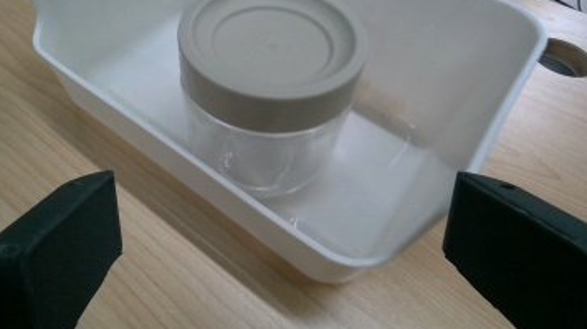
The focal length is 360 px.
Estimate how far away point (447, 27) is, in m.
0.189
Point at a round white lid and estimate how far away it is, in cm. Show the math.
Pixel: (272, 43)
Edge pixels: (181, 57), (364, 57)
Size in the image = 364 - 181 = 183 px
Real size ~ 7.2 cm
Distance from the camera = focal length * real size / size in the image = 360 * 7.2 / 183 = 14.2 cm
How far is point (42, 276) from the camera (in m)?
0.061
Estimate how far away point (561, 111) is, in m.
0.257
